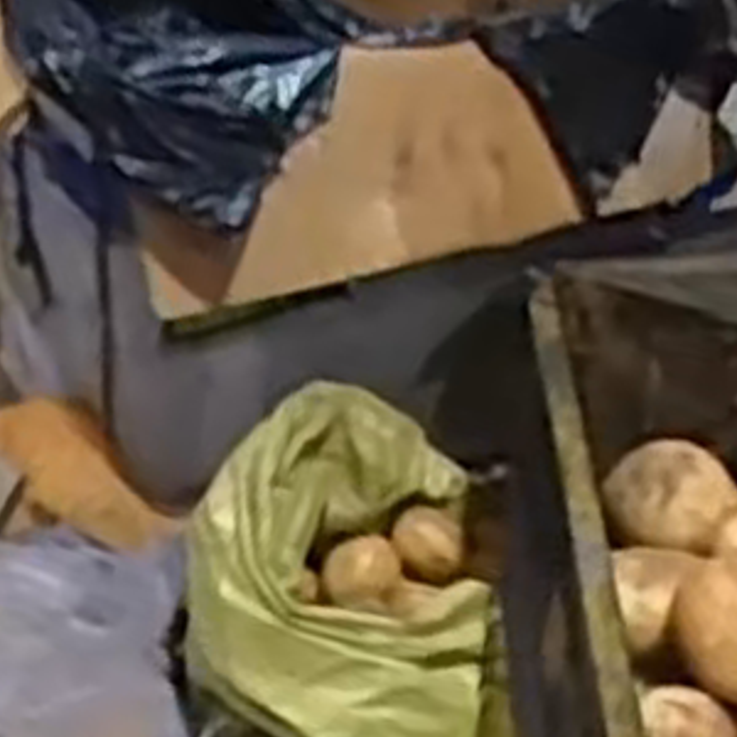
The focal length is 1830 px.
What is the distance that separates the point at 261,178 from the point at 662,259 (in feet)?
0.87

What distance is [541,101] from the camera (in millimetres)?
1122

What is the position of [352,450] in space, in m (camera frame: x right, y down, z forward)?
(-0.010, 0.051, 1.129)

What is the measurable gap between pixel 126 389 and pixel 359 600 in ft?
0.72

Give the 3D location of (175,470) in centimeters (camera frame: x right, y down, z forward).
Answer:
(-13.2, 7.0, 125.2)

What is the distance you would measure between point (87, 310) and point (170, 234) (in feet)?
0.49

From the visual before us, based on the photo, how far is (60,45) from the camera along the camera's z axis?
3.447ft

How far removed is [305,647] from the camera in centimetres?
94.5

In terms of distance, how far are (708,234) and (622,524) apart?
0.19 meters

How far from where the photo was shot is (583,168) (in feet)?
3.78

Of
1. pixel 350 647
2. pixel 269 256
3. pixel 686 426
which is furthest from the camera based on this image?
pixel 686 426

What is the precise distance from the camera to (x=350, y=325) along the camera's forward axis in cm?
119.2

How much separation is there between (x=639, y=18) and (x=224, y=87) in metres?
0.28

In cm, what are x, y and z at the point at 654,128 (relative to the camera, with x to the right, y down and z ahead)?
(18.3, -15.2, 118.6)

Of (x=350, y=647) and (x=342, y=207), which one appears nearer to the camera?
(x=350, y=647)

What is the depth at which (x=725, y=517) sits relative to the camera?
1.11 metres

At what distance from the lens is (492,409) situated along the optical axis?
129.2cm

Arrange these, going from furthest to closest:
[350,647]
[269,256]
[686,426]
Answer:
1. [686,426]
2. [269,256]
3. [350,647]

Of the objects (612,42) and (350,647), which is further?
(612,42)

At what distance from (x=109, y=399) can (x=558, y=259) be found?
31.4 centimetres

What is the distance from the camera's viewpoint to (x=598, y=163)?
3.795 ft

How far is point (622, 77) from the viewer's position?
117.3 cm
